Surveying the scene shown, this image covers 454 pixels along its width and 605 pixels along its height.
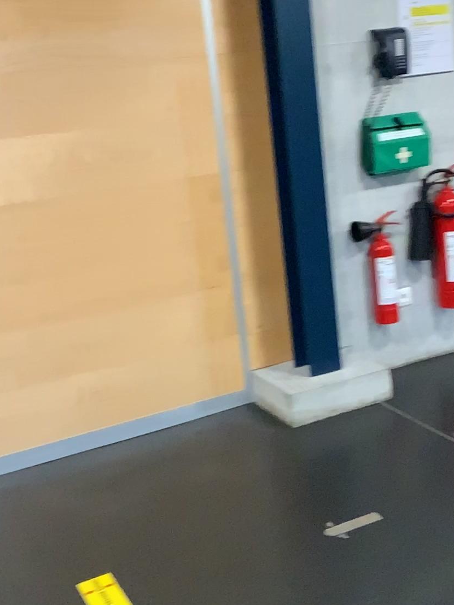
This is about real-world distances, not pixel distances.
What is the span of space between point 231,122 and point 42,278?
1028 mm

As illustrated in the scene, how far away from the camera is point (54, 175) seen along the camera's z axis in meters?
3.44

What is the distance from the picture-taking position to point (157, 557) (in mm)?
2795

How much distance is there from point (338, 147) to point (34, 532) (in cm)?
201

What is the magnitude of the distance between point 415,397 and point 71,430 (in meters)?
1.48

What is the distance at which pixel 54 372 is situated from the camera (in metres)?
3.59

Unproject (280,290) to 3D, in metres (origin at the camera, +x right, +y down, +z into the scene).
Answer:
(0.24, -0.05, 3.92)

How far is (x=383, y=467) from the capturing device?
127 inches

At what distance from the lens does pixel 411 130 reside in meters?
3.90

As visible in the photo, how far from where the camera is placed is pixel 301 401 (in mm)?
3714

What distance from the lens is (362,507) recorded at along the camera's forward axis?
2937 millimetres

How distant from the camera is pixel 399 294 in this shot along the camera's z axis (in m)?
4.13

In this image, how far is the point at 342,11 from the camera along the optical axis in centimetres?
376

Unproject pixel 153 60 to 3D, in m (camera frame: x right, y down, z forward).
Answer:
(-0.30, -0.98, 3.51)

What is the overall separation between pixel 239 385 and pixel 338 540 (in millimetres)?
1287

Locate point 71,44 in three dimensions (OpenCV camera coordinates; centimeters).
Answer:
(-61, -100, 336)
